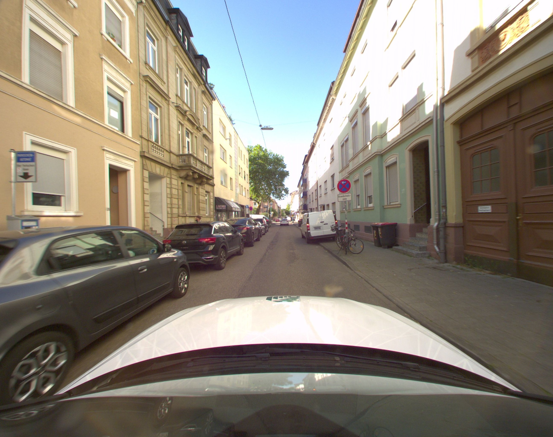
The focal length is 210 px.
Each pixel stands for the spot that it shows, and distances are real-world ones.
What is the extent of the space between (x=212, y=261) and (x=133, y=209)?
585 cm

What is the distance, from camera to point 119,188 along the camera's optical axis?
9.25m

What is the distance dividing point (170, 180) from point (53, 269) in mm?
11334

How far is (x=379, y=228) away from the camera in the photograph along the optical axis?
8.80 metres

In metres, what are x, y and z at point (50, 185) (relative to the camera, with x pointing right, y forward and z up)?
(-6.89, 6.20, 0.93)

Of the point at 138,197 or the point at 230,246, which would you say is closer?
the point at 230,246

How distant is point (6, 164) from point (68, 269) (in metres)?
5.65

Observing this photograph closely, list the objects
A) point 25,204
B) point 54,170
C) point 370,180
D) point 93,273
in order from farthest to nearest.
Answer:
point 370,180, point 54,170, point 25,204, point 93,273

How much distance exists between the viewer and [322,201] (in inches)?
1065

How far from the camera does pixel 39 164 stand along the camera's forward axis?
16.6 feet

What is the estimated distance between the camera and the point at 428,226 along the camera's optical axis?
6830 millimetres

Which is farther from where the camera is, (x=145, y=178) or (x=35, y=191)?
(x=145, y=178)

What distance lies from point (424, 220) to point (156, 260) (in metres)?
8.85

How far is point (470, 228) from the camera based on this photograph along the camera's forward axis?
5.55 m

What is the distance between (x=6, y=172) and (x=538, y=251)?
472 inches

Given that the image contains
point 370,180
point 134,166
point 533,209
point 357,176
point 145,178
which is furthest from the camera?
point 357,176

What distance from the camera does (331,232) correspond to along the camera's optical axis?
39.4ft

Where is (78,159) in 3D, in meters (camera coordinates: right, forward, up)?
(-6.70, 6.87, 1.89)

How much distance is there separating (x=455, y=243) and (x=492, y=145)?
8.45 ft

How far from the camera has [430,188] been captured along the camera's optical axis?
6734 millimetres

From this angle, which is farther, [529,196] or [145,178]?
[145,178]

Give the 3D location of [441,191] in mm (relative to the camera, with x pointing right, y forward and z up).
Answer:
(4775, 6114, 739)

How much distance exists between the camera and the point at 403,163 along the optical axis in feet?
27.4
